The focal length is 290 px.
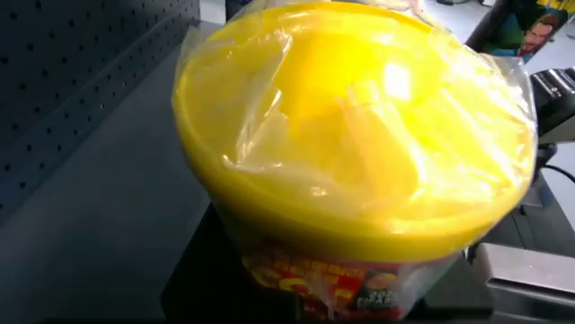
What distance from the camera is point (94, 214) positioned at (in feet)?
0.917

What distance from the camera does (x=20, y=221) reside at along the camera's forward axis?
0.874ft

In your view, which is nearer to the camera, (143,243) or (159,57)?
(143,243)

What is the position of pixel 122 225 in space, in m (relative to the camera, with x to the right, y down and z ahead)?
(-0.152, 0.054, 0.274)

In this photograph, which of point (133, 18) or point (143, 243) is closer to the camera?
point (143, 243)

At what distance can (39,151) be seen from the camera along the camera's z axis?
29.0 cm

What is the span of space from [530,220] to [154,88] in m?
0.545

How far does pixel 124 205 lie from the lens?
289 mm

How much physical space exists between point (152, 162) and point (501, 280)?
1.359ft

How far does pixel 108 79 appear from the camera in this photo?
14.51 inches

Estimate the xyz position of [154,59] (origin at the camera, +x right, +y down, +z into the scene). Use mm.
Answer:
(-203, -165, 455)

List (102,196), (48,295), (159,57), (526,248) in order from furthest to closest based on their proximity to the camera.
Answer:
1. (159,57)
2. (526,248)
3. (102,196)
4. (48,295)

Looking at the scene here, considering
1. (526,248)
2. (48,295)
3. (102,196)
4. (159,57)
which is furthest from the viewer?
(159,57)

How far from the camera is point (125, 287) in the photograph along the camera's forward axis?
23.9cm

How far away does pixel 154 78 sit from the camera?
44.5 cm

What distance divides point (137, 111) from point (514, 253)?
0.502 metres

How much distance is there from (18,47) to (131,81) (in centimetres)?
16.4

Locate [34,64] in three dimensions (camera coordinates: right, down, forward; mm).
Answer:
(-229, -93, 268)

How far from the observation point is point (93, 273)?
24.3 cm

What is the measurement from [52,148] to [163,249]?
0.167m

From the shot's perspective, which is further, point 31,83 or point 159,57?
point 159,57

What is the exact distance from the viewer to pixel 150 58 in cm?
44.1

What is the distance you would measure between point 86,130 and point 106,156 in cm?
4.8
